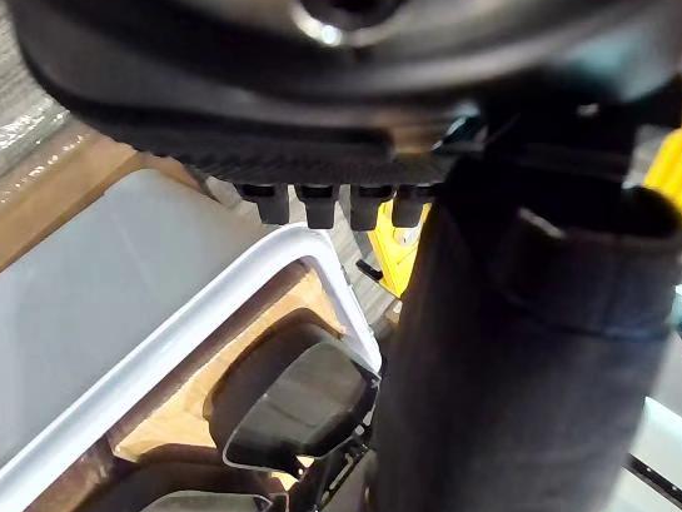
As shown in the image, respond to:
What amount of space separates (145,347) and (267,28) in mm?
325

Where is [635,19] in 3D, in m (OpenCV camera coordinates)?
(0.030, -0.024, 0.038)

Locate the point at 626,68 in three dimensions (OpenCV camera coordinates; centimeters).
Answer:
(3.2, -2.1, 4.3)

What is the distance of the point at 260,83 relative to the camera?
1.84 inches

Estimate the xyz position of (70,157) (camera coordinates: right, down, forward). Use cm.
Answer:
(-41.7, -15.2, 57.4)

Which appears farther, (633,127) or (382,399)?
(382,399)

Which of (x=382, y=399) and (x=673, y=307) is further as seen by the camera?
(x=382, y=399)

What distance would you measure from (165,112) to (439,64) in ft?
0.12

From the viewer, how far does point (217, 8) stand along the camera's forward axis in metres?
0.04

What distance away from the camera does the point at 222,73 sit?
4.6 centimetres

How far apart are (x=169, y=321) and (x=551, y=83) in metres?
0.33

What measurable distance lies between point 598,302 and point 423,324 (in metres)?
0.02

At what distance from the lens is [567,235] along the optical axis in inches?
1.59

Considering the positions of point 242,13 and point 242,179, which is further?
point 242,179

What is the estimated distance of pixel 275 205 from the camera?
0.12m

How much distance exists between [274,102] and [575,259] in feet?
0.13

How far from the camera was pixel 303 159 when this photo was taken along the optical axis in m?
0.06

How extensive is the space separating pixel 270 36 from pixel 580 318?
0.05m

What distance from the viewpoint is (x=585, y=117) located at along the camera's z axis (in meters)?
0.05

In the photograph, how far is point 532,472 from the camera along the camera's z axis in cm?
4.8

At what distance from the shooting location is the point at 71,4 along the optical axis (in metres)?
0.04
